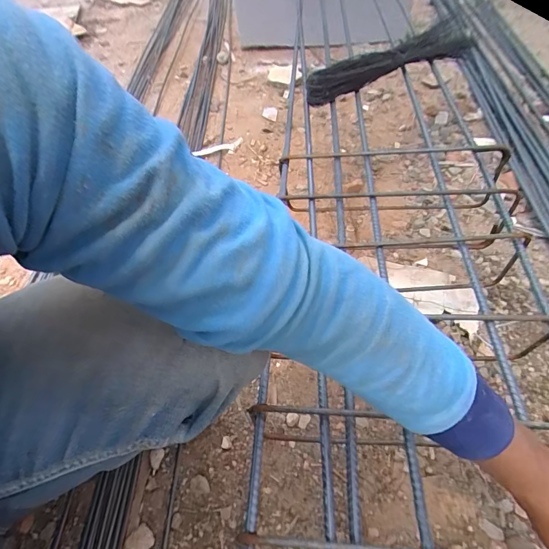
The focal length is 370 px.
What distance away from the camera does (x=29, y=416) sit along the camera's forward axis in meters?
0.27

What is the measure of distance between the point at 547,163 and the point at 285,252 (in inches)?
37.86

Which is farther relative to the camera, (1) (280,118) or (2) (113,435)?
(1) (280,118)

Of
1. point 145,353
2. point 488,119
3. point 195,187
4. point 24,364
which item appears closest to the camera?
point 195,187

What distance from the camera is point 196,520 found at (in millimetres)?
477

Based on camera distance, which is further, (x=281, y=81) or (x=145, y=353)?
(x=281, y=81)

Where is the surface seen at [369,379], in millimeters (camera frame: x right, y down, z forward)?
(67, 74, 258)

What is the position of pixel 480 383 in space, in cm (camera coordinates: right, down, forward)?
(15.3, 8.1, 27.2)

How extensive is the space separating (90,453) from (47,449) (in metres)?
0.03

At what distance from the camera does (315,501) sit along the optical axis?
19.12 inches

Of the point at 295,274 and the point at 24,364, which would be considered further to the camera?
the point at 24,364

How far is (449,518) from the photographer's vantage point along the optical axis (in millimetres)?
468

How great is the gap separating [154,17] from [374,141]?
1271 mm

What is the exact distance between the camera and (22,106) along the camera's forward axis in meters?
0.14

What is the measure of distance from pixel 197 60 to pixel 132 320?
1.28m

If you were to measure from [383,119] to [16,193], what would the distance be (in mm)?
1041

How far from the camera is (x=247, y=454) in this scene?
0.52 meters

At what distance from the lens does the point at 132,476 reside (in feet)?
1.68

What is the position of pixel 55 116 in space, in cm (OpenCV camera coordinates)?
(-8.6, -6.2, 14.4)

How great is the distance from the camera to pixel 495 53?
1.20 meters

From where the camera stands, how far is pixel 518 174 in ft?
2.76

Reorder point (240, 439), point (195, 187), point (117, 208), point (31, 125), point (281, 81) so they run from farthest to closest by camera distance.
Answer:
point (281, 81) → point (240, 439) → point (195, 187) → point (117, 208) → point (31, 125)

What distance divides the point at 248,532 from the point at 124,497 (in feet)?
0.88
